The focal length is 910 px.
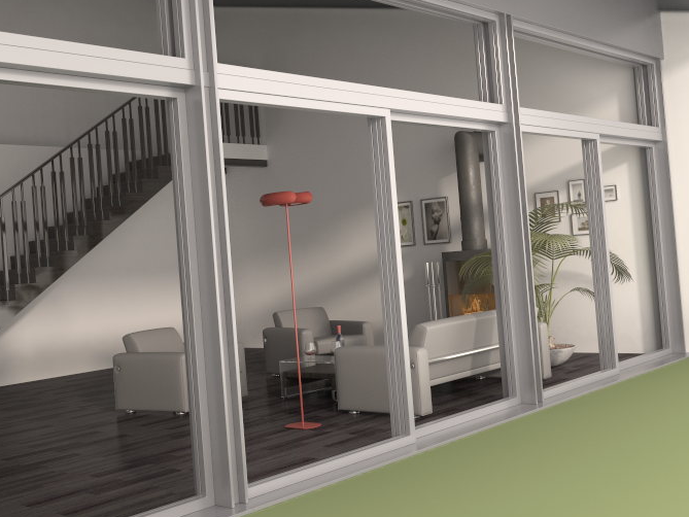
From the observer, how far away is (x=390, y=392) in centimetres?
609

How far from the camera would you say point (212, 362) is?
15.5 ft

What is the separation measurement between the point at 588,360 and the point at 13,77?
7.25 meters

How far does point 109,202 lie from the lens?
456 inches

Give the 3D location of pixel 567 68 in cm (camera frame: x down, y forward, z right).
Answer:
(-213, 1041, 250)

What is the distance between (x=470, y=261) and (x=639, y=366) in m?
1.92

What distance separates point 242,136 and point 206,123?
8.50m

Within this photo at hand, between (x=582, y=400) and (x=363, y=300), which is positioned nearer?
(x=582, y=400)

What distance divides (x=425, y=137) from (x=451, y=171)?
58 centimetres

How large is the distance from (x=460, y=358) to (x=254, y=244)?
6.57m

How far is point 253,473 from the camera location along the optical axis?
5.54m

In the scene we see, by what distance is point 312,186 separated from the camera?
12.9 metres

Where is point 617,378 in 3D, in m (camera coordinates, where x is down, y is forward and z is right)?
(1.06, 8.28, 2.40)

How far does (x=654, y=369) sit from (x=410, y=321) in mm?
3765

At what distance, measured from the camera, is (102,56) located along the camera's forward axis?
4.26 m

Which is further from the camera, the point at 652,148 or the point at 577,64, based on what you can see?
the point at 577,64

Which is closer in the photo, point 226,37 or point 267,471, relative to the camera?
point 267,471

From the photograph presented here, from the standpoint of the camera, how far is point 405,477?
522 centimetres

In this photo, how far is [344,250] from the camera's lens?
12.6 metres

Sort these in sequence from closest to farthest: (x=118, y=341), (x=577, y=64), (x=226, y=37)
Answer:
(x=577, y=64) → (x=118, y=341) → (x=226, y=37)

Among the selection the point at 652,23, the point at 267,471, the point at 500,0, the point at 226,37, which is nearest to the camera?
the point at 267,471

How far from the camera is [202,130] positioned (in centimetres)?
470

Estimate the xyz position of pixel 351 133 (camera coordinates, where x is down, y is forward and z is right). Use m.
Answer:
(-1.70, 12.39, 0.09)
